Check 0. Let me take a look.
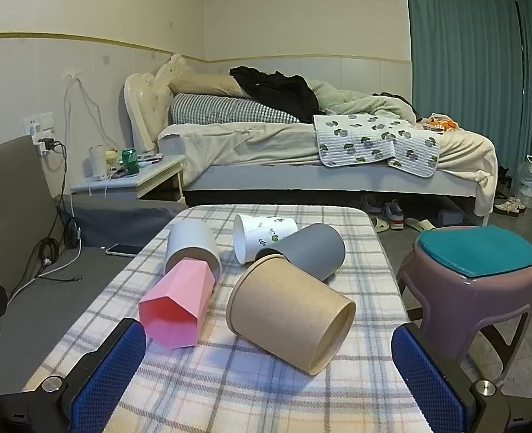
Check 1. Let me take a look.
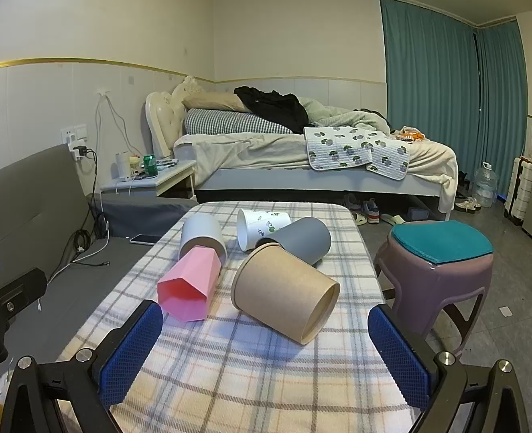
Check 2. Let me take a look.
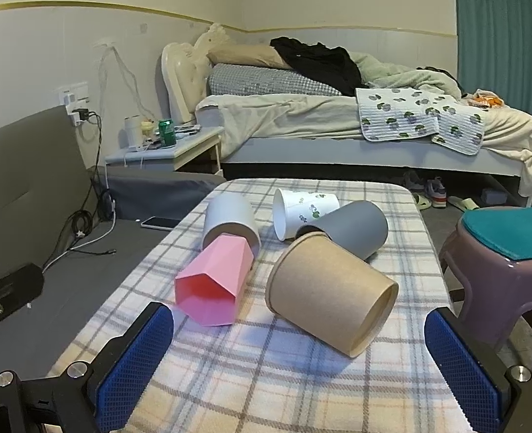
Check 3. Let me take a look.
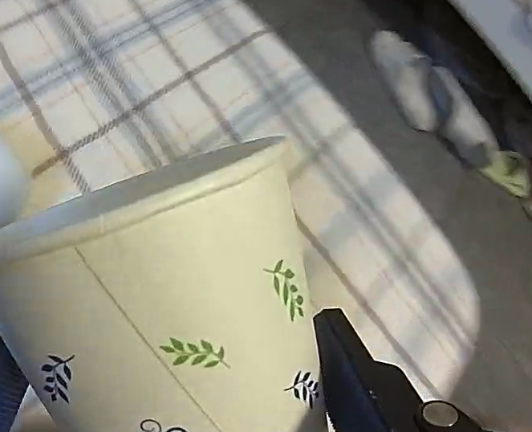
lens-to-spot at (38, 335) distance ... 7.3 centimetres.
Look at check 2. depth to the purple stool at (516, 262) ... 37.5 centimetres.
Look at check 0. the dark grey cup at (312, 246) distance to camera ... 33.9 centimetres.
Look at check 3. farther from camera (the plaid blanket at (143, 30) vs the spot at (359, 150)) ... The spot at (359, 150).
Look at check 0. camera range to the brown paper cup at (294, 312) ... 22.3 centimetres.
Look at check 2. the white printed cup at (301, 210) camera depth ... 39.4 centimetres.
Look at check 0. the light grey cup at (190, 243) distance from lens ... 34.2 centimetres.
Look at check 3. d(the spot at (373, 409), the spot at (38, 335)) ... 5.8 centimetres.
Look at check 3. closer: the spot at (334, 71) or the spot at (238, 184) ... The spot at (238, 184).
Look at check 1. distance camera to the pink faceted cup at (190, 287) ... 27.5 centimetres.
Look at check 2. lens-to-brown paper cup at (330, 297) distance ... 22.2 centimetres.
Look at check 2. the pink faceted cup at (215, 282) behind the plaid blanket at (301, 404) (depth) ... 8.6 centimetres.
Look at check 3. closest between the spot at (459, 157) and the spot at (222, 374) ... The spot at (222, 374).
